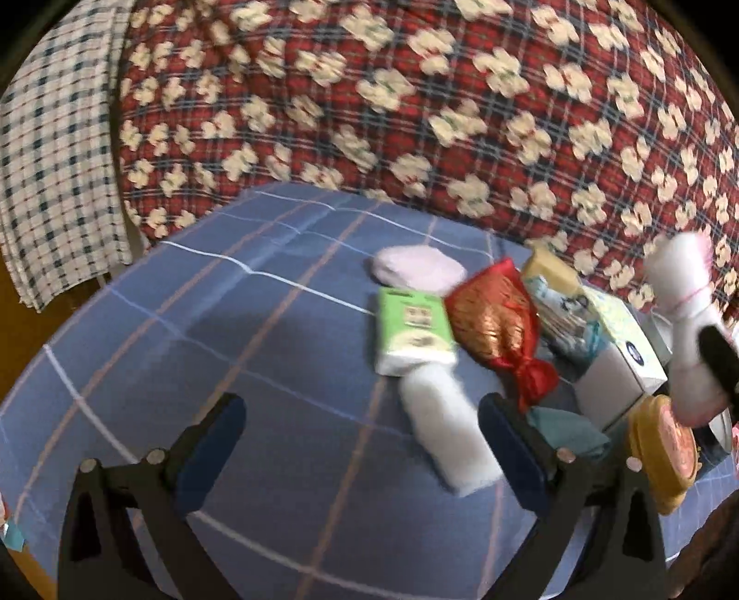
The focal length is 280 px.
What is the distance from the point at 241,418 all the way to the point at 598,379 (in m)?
0.25

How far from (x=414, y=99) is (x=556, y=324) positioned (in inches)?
13.14

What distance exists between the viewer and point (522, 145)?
0.29 metres

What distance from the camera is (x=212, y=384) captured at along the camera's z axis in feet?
0.51

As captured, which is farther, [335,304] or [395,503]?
[335,304]

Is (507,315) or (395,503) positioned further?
(507,315)

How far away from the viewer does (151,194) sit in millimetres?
499

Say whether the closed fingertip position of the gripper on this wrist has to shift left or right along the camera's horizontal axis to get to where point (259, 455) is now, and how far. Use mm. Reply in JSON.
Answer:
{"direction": "left", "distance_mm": 54}

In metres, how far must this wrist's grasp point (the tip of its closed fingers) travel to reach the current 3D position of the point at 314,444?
0.05

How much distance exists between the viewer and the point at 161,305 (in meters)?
0.19

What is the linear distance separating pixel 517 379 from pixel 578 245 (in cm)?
35.4

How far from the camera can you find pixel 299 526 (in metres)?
0.11

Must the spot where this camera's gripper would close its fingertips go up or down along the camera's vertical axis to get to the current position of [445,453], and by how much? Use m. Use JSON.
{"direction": "down", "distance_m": 0.038}

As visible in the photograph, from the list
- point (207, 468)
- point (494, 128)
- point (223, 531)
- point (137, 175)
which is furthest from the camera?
point (137, 175)

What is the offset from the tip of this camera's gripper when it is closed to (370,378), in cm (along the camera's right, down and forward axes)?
(0.6, 0.7, 5.2)

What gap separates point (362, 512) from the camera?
11.8cm

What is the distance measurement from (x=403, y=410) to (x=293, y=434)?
6.9 cm

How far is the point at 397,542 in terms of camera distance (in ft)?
0.35

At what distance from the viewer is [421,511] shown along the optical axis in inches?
4.77

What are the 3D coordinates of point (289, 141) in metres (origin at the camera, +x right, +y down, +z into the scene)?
(-0.126, -0.304, 0.414)

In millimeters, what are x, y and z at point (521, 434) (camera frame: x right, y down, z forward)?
(52, 39, 76)

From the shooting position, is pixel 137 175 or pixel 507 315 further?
pixel 137 175

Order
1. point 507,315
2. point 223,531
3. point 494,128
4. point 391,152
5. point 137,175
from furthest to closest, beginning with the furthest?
point 137,175 → point 391,152 → point 494,128 → point 507,315 → point 223,531

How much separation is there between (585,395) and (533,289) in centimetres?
11.4

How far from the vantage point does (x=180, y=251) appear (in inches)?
9.90

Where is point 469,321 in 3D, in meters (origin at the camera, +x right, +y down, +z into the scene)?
(0.083, 0.005, 0.204)

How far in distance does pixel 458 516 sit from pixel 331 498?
0.230 ft
